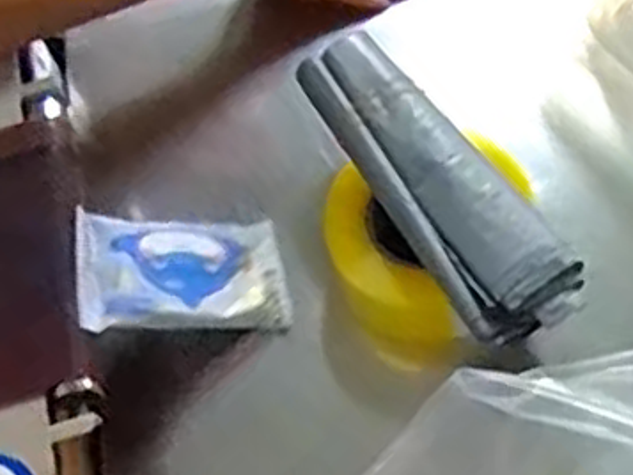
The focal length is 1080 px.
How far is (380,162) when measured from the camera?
711 mm

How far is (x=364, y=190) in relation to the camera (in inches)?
28.26

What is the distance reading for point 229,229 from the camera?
30.44 inches

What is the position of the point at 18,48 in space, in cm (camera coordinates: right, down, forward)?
(-21.7, -14.0, 82.0)

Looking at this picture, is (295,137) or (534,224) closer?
(534,224)

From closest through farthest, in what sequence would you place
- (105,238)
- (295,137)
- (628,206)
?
1. (105,238)
2. (628,206)
3. (295,137)

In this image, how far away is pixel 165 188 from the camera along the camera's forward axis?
2.905 ft

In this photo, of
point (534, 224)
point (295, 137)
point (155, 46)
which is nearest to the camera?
point (534, 224)

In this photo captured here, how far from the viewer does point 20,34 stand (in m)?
0.81

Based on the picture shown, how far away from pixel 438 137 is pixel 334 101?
0.08 metres

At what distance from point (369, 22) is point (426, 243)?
0.27 metres

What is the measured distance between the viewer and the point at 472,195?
67.1 cm

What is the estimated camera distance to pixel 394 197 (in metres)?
0.69

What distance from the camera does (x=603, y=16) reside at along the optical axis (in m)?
0.78

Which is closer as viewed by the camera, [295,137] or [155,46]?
[295,137]

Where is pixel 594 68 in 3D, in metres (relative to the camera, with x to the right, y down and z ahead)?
(0.216, -0.132, 0.819)

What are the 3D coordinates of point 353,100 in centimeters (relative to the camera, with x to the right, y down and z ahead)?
(2.5, -9.3, 73.1)

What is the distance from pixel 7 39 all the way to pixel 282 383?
1.060ft

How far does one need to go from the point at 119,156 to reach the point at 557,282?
0.41 m

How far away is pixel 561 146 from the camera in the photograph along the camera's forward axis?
0.83 metres

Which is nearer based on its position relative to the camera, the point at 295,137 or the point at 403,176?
the point at 403,176

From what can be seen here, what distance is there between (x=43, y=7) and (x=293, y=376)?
32.2 cm

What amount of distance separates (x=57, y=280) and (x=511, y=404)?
0.32 metres
